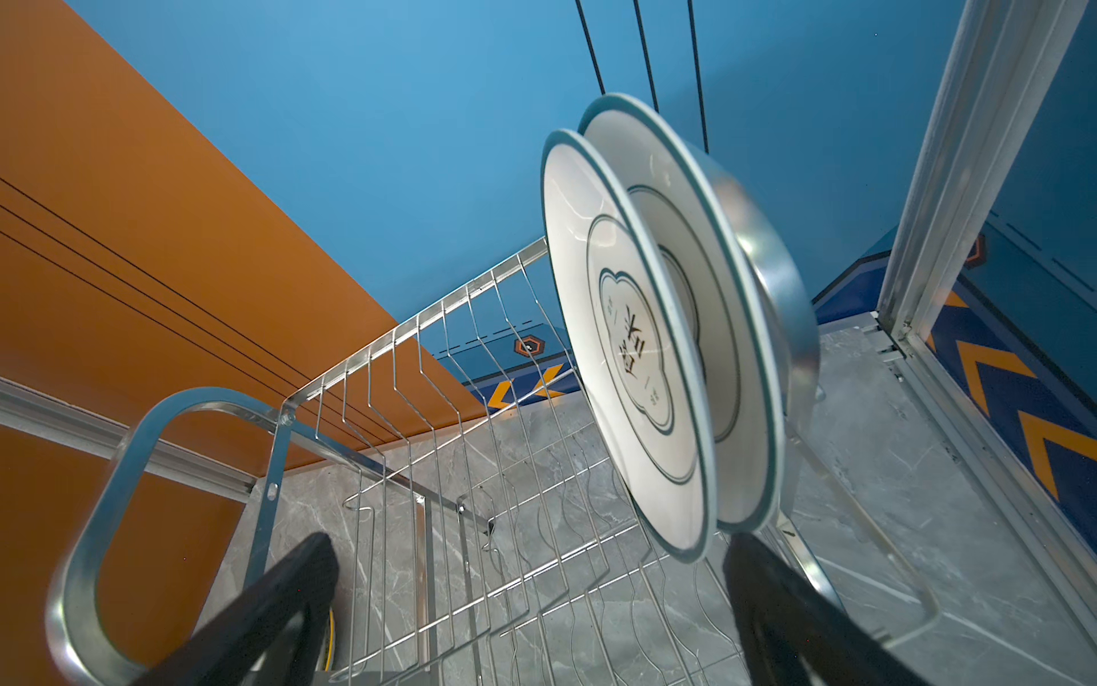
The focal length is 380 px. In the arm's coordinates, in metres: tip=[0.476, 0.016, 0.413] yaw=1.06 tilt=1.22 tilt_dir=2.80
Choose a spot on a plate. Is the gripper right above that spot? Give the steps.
Plate: pixel (634, 351)
Spot straight below the gripper: (711, 661)
Offset right in the image ~ 0.027 m, after correcting for the viewing angle (in raw pixels, the point is left of the landing spot)
Offset up in the image ~ 0.081 m
Image right, in the arm's axes = (cos(yaw), sin(yaw)) = (cos(1.06), sin(1.06)) = (0.489, 0.872)
Image up, in the arm's axes = (-sin(yaw), cos(yaw)) = (-0.872, 0.489)
Move = offset right * image right + offset up * image up = 0.027 * (0.489, 0.872) + 0.081 * (-0.872, 0.489) = (-0.057, 0.063) m
Target = tip + move = (0.476, 0.016) + (-0.057, 0.063) = (0.419, 0.079) m
Length of the move = sqrt((-0.057)**2 + 0.063**2) = 0.085 m
Lined up (within 0.02 m)? 0.085 >= 0.02, so no
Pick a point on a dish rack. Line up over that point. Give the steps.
Dish rack: pixel (543, 613)
Spot straight below the gripper: (711, 661)
Offset right in the image ~ -0.169 m
Offset up in the image ~ 0.042 m
Image right, in the arm's axes = (cos(yaw), sin(yaw)) = (cos(1.06), sin(1.06)) = (0.489, 0.872)
Image up, in the arm's axes = (-sin(yaw), cos(yaw)) = (-0.872, 0.489)
Move = offset right * image right + offset up * image up = -0.169 * (0.489, 0.872) + 0.042 * (-0.872, 0.489) = (-0.119, -0.127) m
Target = tip + move = (0.476, 0.016) + (-0.119, -0.127) = (0.357, -0.111) m
Length of the move = sqrt((-0.119)**2 + (-0.127)**2) = 0.174 m
Lined up already (within 0.02 m)? 0.174 >= 0.02, so no
